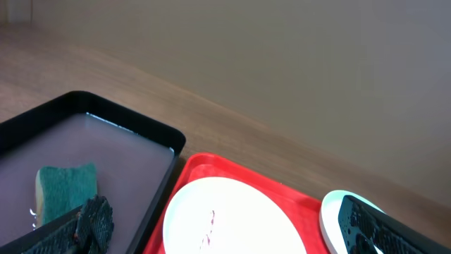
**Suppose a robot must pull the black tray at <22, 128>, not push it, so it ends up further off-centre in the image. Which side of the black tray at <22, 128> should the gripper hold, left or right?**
left

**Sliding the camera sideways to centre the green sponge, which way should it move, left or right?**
left

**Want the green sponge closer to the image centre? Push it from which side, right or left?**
left

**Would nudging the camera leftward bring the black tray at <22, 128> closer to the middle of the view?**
yes

